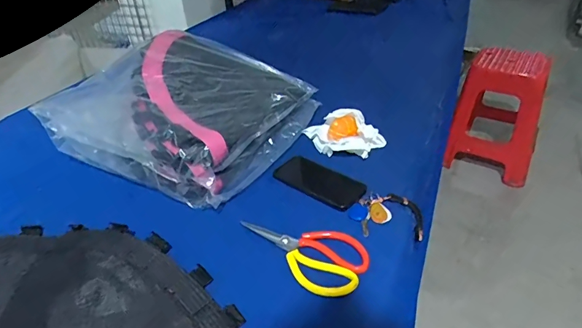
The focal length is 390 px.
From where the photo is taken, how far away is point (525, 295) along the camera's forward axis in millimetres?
1304

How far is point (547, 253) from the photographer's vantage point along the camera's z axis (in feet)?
4.905

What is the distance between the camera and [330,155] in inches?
31.39

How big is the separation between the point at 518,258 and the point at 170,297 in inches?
56.37

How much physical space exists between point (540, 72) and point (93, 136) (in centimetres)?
167.7

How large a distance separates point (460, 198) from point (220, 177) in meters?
1.476

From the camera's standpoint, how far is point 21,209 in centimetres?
68.6

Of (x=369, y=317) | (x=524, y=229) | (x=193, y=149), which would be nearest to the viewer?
(x=369, y=317)

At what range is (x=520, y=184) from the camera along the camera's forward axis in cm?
178.6

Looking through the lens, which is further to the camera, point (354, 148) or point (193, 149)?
point (354, 148)

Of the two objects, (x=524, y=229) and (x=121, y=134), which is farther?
(x=524, y=229)

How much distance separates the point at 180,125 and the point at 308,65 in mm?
912

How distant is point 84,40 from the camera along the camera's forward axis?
214.5 centimetres

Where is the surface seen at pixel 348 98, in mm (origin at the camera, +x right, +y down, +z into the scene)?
(213, -243, 1459)

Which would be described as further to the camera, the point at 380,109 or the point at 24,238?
the point at 380,109

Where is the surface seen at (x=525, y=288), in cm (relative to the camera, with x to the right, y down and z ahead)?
(79.0, 41.8, 132.2)

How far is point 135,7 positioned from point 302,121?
1560 mm

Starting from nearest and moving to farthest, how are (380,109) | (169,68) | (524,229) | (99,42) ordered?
(169,68), (380,109), (524,229), (99,42)

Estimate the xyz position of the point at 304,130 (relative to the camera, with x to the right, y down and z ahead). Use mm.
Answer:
(29, -72, 850)

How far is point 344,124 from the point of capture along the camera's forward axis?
2.626 ft

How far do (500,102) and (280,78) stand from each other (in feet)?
5.763

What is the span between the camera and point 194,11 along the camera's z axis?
1943 mm

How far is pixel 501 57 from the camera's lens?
173.0 cm
